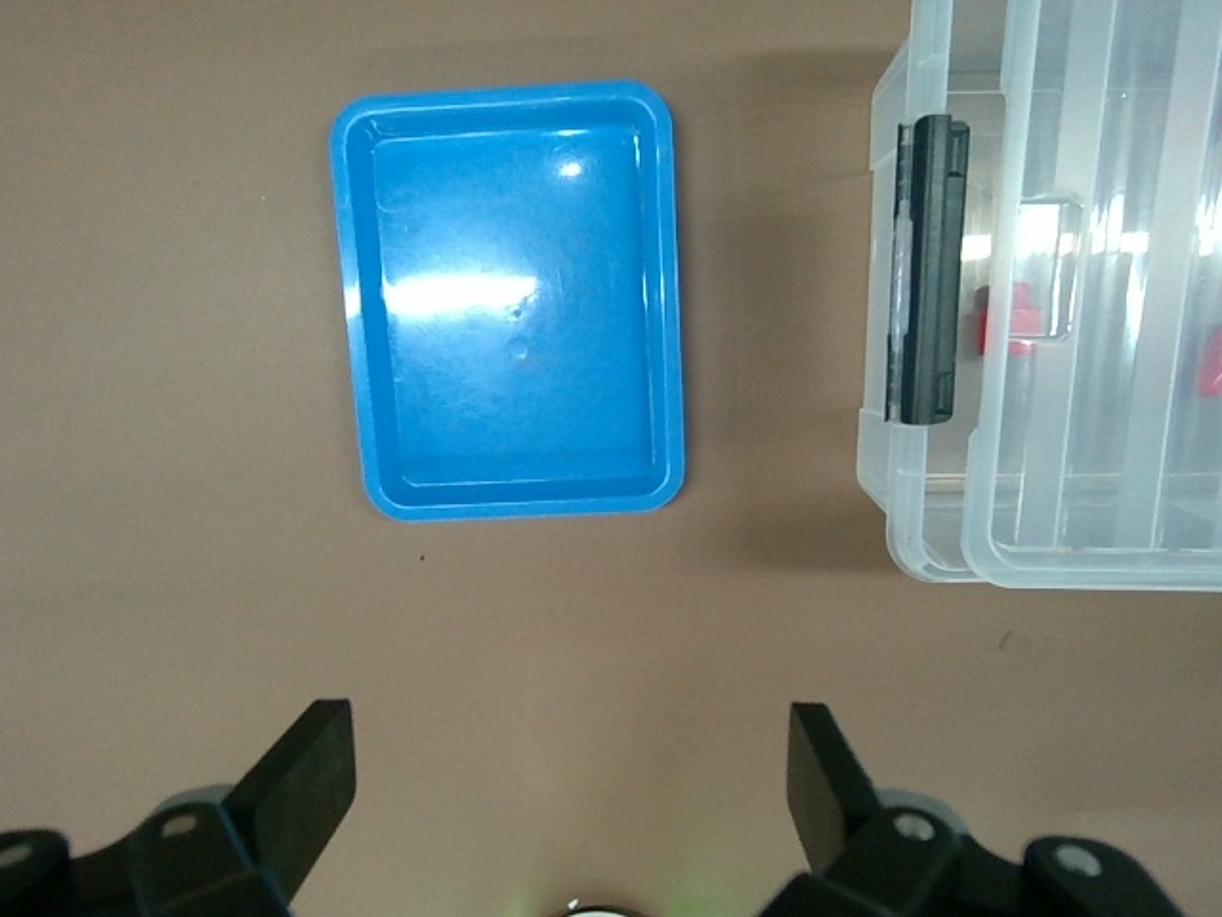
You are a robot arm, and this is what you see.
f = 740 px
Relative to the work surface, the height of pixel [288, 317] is zero centimetres.
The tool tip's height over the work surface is forty-seven centimetres.
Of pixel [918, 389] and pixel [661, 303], pixel [661, 303] is lower.
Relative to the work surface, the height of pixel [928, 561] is seventeen centimetres.
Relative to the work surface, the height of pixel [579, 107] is two centimetres.
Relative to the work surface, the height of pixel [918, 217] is seventeen centimetres.
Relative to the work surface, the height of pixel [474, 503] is two centimetres.
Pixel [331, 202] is zero centimetres above the work surface.
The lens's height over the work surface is sixty-two centimetres.
